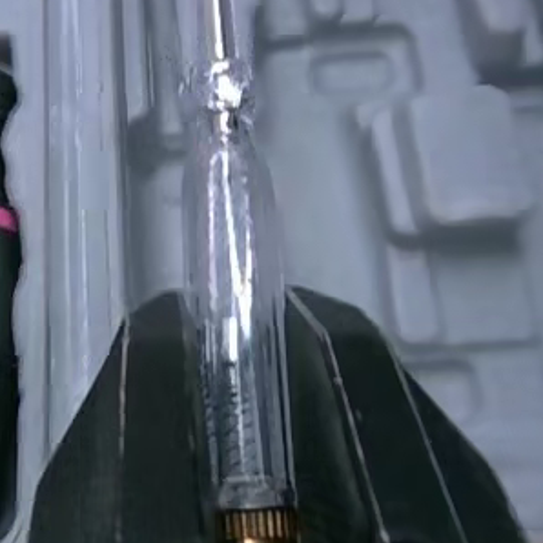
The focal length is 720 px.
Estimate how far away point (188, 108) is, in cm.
11.7
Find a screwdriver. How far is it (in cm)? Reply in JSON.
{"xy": [235, 288], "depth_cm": 9.7}
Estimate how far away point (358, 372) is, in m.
0.071
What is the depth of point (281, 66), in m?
0.161
